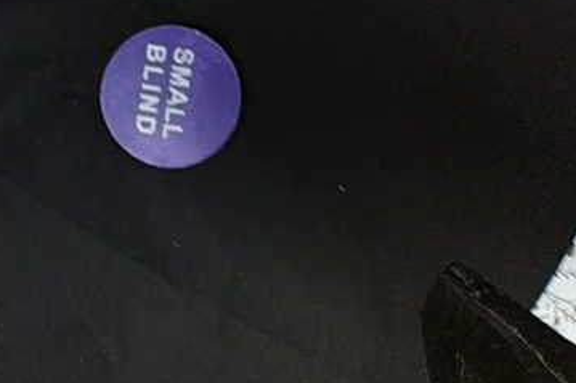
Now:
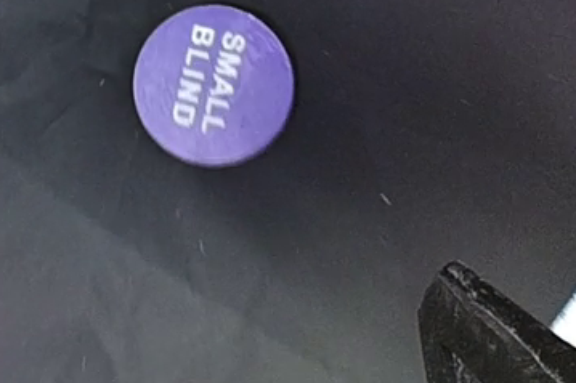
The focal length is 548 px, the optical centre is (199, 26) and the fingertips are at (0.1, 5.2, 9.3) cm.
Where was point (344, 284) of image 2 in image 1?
[311, 272]
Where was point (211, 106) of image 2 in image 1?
[169, 115]
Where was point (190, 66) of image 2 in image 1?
[147, 81]
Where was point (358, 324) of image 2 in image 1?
[331, 310]
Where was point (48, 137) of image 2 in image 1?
[34, 155]
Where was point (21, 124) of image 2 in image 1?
[10, 146]
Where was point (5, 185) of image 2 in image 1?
[0, 201]
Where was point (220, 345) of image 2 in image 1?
[204, 336]
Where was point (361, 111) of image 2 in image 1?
[308, 108]
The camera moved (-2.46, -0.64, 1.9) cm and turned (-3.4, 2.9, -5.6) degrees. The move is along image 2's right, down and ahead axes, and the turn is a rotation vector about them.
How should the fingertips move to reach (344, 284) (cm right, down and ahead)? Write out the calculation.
Same point in image 1: (311, 272)
Lens distortion: too large to triangulate
Estimated depth ≈ 15.6 cm
Right of the camera ≈ 4.6 cm
Down from the camera ≈ 8.2 cm
Offset = (right, down, depth) - fingertips = (4.6, 8.2, 15.6) - (0.1, 5.2, 9.3) = (4.5, 3.0, 6.3) cm
Between the fingers? no
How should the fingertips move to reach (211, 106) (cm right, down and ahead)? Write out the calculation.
Same point in image 1: (169, 115)
Lens distortion: small
Without the rotation = (169, 115) rotated by (3.4, -2.9, 5.6) degrees = (135, 78)
Disparity in x = 135 - 211 = -76 px
Pixels from centre = 135 - 199 = -64 px
Depth = (focal length * move right - pixels from centre * move ahead) / disparity = (548 * (-2.46) - (-64) * 1.9) / (-76) = (-1348.08 - (-121.6)) / (-76) = -1226.48 / (-76) = 16.1 cm
Right of the camera = (x - centre x) * depth / focal length = (211 - 199) * 16.1 / 548 = 0.4 cm
Down from the camera = (y - centre y) * depth / focal length = (106 - 26) * 16.1 / 548 = 2.4 cm
Offset = (right, down, depth) - fingertips = (0.4, 2.4, 16.1) - (0.1, 5.2, 9.3) = (0.3, -2.8, 6.8) cm
Between the fingers? no
